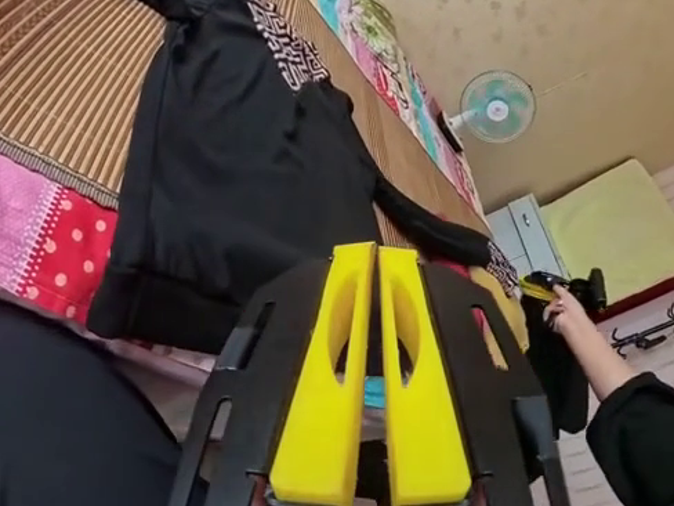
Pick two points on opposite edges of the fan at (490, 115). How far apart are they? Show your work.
Actual size ≈ 35.5 cm
Edge pixels: (464, 89), (513, 138)
Size in the image = √((513 - 464)² + (138 - 89)²) = 69 px
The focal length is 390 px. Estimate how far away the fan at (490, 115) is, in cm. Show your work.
Distance from the camera = focal length × actual size / size in the image = 390 × 35.5 / 69 = 200.7 cm
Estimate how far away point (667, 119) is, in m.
2.34
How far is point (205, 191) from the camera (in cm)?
33.4
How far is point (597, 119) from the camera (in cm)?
232.8
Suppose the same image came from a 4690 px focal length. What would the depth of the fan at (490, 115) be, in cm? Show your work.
Distance from the camera = focal length × actual size / size in the image = 4690 × 35.5 / 69 = 2413.0 cm
